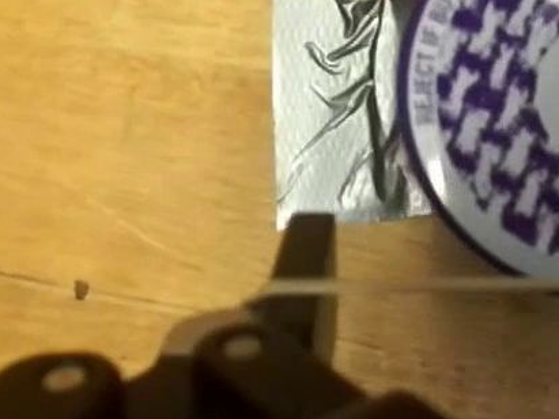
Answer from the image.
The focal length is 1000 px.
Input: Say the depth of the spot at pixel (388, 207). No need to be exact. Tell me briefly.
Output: Looks like 289 millimeters.
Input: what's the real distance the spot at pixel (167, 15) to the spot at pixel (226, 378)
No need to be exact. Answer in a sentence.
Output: I'd say 200 millimeters.
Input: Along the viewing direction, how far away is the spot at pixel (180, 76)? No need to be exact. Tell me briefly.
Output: Somewhere near 298 millimeters.
